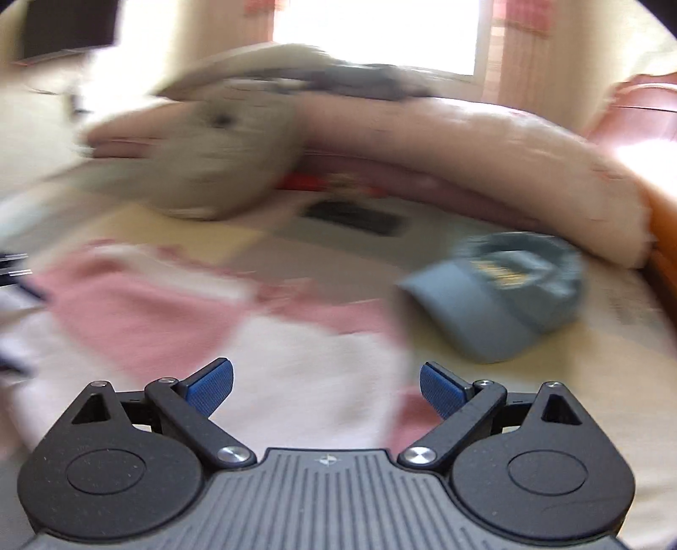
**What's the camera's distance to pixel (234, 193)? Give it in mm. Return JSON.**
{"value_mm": 456}

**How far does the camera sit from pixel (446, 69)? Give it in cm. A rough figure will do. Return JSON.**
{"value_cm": 169}

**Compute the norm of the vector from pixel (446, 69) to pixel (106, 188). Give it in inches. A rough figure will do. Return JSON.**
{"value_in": 85}

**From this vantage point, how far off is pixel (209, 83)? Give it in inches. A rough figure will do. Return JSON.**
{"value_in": 27}

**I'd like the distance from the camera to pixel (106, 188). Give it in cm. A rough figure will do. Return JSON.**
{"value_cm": 61}

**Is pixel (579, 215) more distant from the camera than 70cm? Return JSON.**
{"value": false}

